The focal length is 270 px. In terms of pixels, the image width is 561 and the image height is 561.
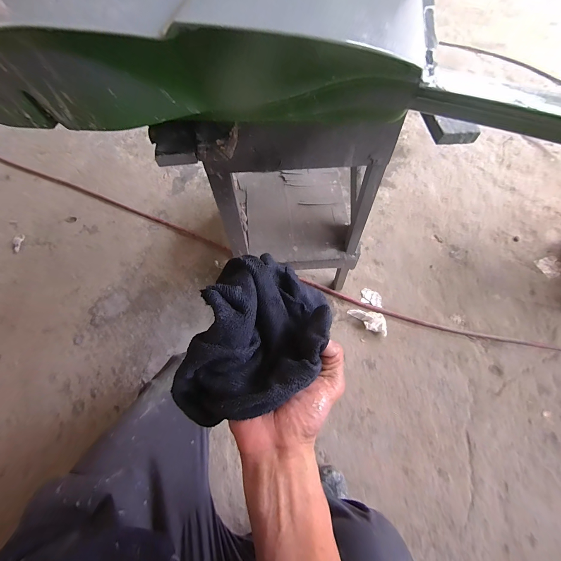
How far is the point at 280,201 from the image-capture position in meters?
0.869

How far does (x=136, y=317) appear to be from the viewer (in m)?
0.925

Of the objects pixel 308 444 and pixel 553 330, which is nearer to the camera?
pixel 308 444

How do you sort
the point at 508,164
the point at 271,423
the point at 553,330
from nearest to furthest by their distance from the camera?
the point at 271,423 → the point at 553,330 → the point at 508,164

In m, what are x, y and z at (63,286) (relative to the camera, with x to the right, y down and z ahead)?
(-0.791, 0.023, 0.996)

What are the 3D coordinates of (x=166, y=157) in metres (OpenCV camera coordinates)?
(-0.122, -0.132, 0.292)

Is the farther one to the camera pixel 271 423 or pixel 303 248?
pixel 303 248

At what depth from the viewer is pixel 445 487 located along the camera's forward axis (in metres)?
0.703

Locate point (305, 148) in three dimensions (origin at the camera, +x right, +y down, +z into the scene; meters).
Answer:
(0.043, -0.229, 0.472)

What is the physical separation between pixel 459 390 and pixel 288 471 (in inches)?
31.65

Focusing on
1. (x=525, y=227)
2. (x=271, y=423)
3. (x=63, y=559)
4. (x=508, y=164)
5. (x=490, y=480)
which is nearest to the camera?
(x=271, y=423)

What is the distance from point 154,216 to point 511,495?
56.97 inches

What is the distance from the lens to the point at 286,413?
226mm

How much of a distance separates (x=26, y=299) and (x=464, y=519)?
1.475 m

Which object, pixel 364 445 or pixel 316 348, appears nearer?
pixel 316 348

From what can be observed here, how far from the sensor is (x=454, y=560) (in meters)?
0.642

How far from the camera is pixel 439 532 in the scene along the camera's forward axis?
66.6 centimetres

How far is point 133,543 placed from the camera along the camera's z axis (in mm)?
358

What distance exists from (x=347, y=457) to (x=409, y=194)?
101.2cm

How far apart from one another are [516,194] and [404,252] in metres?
0.593

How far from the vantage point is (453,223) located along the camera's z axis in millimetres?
1083

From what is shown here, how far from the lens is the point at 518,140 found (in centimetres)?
131.7

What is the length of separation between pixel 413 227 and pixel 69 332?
1.304 meters
